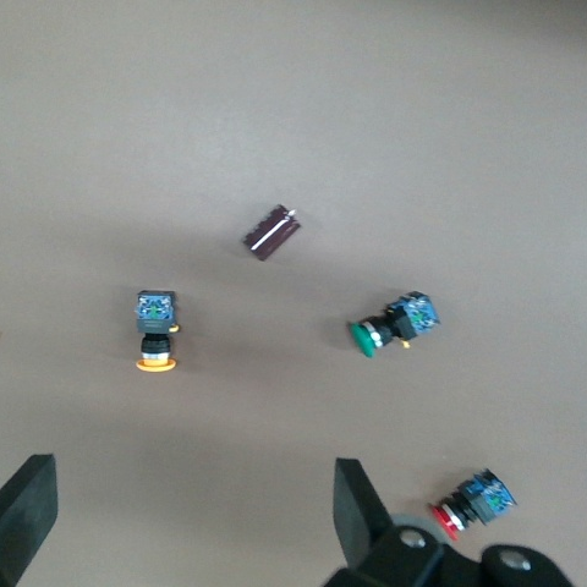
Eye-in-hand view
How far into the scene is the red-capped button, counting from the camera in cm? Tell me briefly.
The scene depth at the red-capped button is 49.1cm.
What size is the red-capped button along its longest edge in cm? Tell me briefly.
Along its longest axis, the red-capped button measures 7.8cm.
